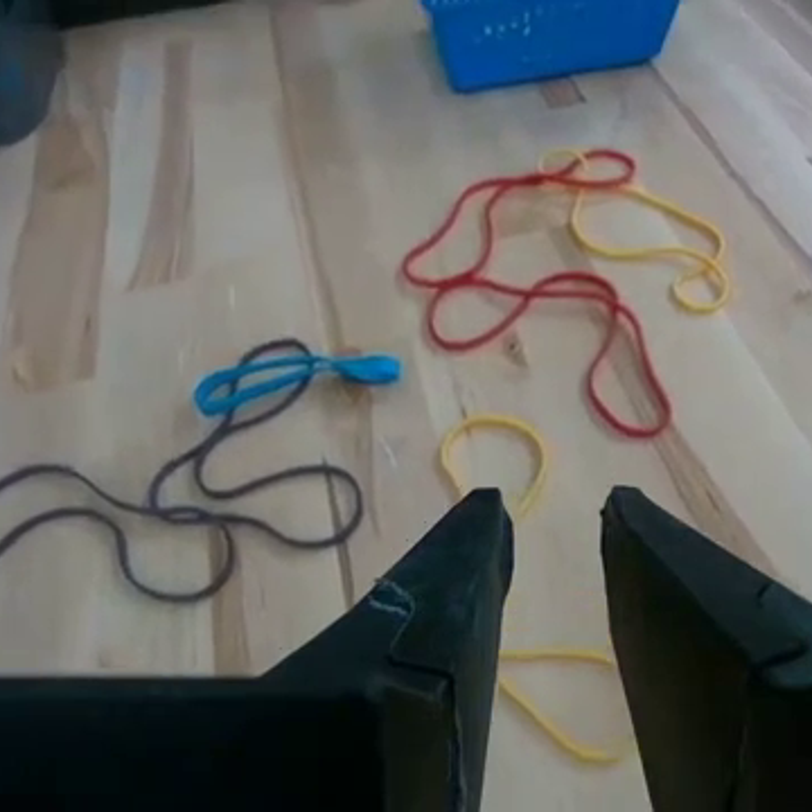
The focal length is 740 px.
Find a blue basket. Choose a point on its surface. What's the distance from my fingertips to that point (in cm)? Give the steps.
Where the fingertips would meet: pixel (566, 524), depth ≈ 10.9 cm
Blue basket: pixel (510, 41), depth ≈ 40.1 cm
Forward = object depth − fingertip depth = 40.1 − 10.9 = 29.2 cm
Right of the fingertips ≈ -0.2 cm
Down from the fingertips ≈ -21.5 cm
Distance = √(forward² + right² + down²) = √(29.2² + (-0.2)² + (-21.5)²) = 36.3 cm
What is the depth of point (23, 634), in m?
0.239
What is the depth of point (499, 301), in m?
0.321
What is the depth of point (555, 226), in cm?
35.0
